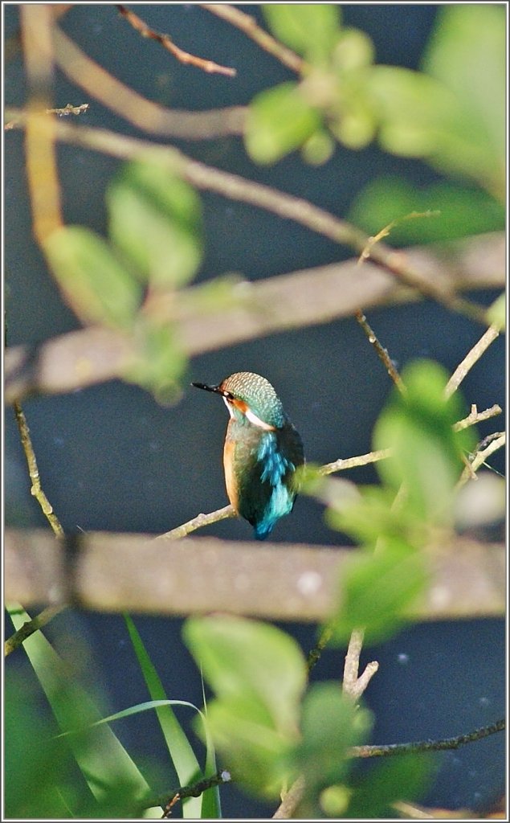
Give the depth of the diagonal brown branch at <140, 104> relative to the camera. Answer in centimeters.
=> Roughly 91.6 cm from the viewpoint.
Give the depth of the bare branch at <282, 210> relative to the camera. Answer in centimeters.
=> Roughly 71.3 cm from the viewpoint.
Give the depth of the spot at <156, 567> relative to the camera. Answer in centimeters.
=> Roughly 69.7 cm from the viewpoint.
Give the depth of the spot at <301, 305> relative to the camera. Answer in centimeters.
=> Roughly 70.7 cm from the viewpoint.
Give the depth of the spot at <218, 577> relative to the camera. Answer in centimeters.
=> Roughly 69.0 cm from the viewpoint.
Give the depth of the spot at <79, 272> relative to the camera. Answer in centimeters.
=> Roughly 70.5 cm from the viewpoint.
